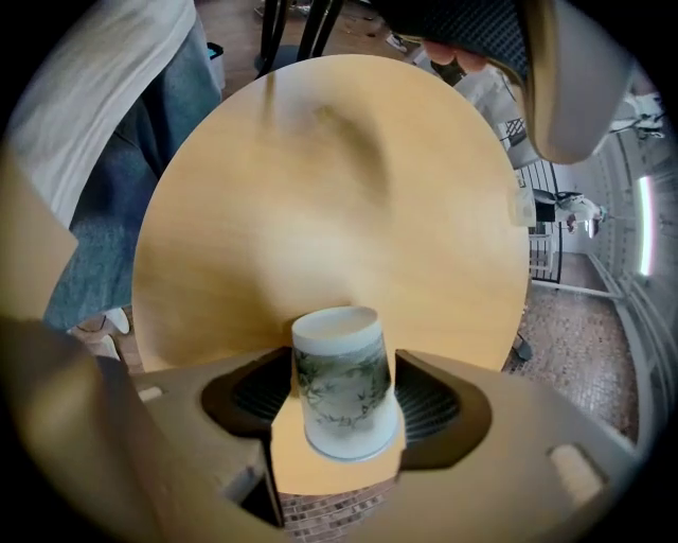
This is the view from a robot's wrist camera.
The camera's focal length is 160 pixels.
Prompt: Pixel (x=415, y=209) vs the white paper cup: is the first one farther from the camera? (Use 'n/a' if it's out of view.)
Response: yep

